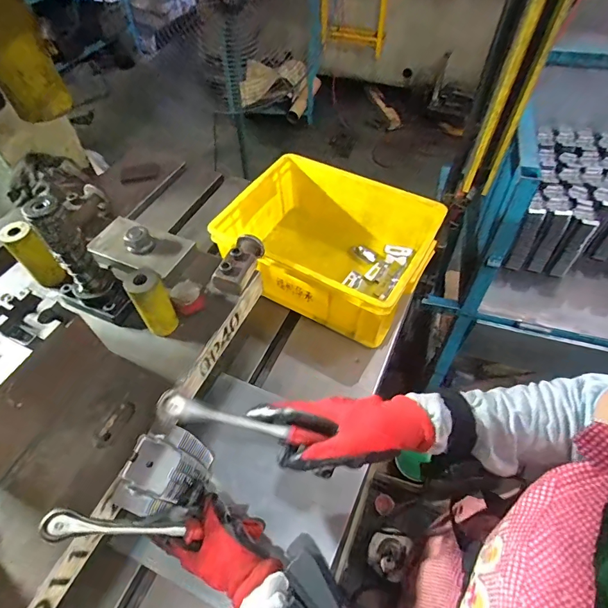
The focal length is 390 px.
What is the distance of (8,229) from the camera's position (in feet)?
1.730

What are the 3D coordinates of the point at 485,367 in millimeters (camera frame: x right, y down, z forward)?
(694, 244, 1503)

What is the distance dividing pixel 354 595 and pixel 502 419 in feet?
1.256

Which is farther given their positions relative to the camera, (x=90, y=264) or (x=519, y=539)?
(x=90, y=264)

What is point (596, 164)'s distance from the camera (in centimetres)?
119.9

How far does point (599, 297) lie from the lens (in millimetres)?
1066

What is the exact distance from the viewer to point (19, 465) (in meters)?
0.430

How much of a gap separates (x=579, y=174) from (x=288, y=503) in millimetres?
1225

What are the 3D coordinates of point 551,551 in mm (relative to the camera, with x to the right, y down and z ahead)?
(147, 147, 234)

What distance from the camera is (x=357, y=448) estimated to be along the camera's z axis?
358 millimetres

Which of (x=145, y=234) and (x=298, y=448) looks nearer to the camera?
(x=298, y=448)

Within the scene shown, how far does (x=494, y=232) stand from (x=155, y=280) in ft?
2.257

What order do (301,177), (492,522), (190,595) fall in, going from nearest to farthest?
(492,522), (190,595), (301,177)

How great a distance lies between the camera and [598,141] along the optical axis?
1246 millimetres

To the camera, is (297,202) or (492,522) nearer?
(492,522)

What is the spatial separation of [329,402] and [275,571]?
17.3 centimetres

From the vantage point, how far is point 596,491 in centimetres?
23.6

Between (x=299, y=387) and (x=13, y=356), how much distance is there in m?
0.375

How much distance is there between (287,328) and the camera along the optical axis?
706 mm

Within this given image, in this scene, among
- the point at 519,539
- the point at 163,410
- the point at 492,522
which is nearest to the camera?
the point at 519,539

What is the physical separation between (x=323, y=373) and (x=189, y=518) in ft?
0.948

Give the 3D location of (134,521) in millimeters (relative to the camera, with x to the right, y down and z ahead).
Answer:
(-171, 219, 396)

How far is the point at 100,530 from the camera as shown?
0.373 metres
